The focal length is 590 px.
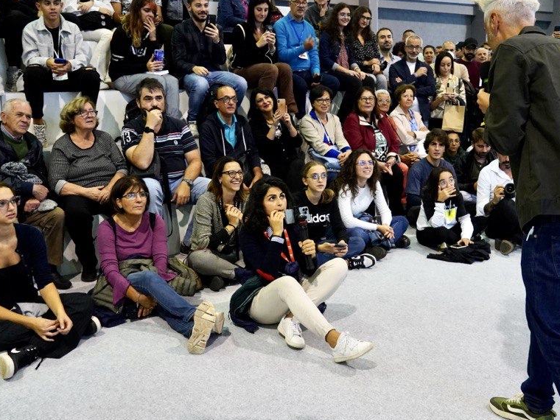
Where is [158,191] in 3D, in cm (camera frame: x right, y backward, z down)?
(-86, -430, -13)

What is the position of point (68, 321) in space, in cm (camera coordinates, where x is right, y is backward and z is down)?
(-106, -310, 55)

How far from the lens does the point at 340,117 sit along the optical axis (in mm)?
6080

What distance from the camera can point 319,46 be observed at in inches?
238

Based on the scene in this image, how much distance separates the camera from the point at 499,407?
2.35 metres

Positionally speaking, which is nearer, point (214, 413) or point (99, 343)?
point (214, 413)

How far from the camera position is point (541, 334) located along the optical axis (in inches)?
74.9

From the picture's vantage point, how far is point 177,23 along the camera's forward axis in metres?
5.72

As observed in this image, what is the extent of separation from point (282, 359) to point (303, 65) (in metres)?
3.60

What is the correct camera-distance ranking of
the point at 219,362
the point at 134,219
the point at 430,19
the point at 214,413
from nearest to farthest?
the point at 214,413, the point at 219,362, the point at 134,219, the point at 430,19

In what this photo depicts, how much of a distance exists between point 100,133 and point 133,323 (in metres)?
1.54

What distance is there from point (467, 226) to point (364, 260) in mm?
965

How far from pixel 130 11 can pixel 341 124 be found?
220cm

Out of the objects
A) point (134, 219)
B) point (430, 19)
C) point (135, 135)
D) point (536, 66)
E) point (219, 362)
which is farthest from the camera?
point (430, 19)

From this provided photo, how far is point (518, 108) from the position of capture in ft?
5.91

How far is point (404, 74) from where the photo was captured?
657cm

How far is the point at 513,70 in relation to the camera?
5.87 feet

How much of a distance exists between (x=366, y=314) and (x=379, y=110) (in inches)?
108

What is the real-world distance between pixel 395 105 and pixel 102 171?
3.26 metres

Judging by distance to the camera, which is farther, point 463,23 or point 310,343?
point 463,23

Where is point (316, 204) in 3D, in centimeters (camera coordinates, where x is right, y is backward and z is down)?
(27, -429, -4)

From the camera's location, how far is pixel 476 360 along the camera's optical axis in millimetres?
2836

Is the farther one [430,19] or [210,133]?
[430,19]
